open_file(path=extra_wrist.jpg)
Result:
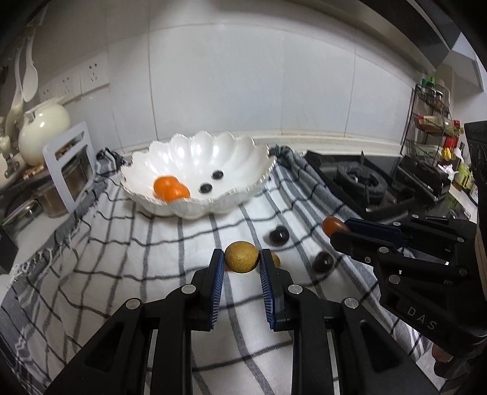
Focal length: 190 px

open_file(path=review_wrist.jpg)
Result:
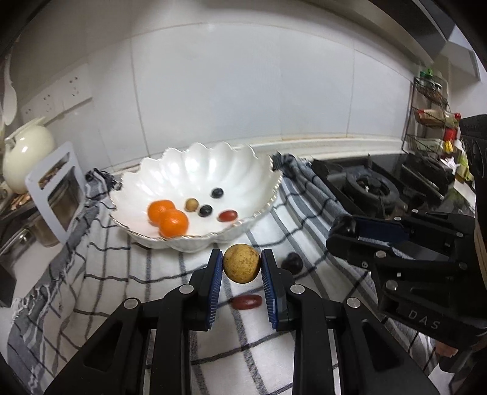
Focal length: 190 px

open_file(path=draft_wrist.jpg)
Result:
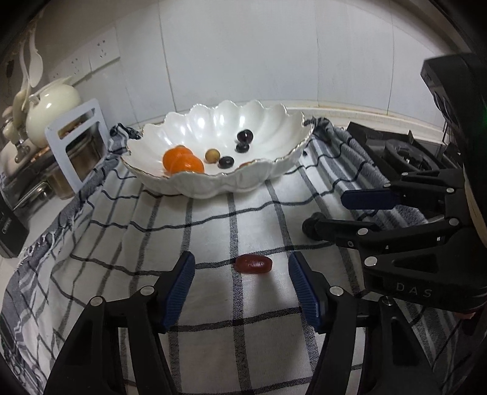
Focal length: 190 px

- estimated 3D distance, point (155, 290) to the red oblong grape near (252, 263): 0.09 meters
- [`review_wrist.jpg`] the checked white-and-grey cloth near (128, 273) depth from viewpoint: 0.22 meters
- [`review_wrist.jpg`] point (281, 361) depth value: 0.13 meters
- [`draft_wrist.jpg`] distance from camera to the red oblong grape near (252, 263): 0.15 meters
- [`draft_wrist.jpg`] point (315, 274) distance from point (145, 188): 0.25 meters
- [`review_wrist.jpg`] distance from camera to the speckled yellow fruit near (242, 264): 0.11 meters
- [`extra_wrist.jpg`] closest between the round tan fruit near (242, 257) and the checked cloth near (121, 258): the round tan fruit
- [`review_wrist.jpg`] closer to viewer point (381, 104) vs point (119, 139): point (119, 139)
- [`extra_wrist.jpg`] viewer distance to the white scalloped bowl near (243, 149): 0.40 meters
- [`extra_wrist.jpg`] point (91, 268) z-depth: 0.20 meters
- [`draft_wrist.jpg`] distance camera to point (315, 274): 0.09 meters
